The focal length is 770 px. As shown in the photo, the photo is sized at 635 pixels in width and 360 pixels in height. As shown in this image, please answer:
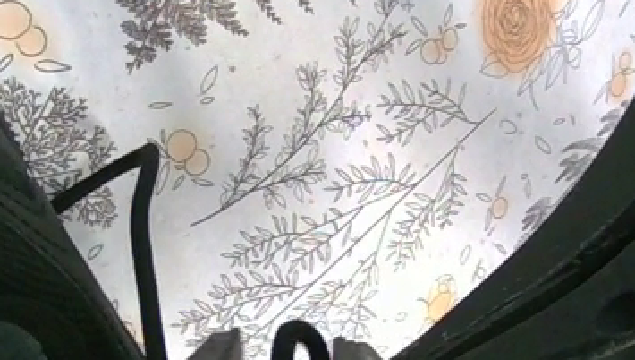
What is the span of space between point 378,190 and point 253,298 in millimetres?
63

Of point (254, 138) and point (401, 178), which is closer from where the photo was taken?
point (254, 138)

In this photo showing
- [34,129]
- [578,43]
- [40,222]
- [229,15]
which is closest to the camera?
[40,222]

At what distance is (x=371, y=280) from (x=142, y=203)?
0.099 metres

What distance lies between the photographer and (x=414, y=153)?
29.3cm

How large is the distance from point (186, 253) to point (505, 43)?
15.5 cm

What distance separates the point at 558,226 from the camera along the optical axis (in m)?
0.153

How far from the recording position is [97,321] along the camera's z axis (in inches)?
5.29

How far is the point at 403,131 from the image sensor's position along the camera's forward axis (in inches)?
11.37

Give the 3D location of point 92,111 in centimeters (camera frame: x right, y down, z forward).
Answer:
(-6.4, -1.9, 21.9)

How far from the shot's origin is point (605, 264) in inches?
5.42

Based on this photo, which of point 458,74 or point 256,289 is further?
point 458,74

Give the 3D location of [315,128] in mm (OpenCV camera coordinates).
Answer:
(-1, -17, 265)

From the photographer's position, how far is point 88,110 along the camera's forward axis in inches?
8.57

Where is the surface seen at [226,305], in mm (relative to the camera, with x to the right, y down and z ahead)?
(-31, 42, 254)

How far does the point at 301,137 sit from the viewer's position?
26.2 centimetres

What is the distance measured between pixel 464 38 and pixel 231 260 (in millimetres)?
125

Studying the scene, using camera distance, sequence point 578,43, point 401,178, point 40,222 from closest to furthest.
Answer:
point 40,222, point 401,178, point 578,43

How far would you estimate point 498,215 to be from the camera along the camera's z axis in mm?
327

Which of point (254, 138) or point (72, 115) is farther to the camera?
point (254, 138)

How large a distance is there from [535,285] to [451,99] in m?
0.161

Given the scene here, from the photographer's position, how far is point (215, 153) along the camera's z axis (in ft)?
0.799

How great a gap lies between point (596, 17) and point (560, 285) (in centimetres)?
23.1
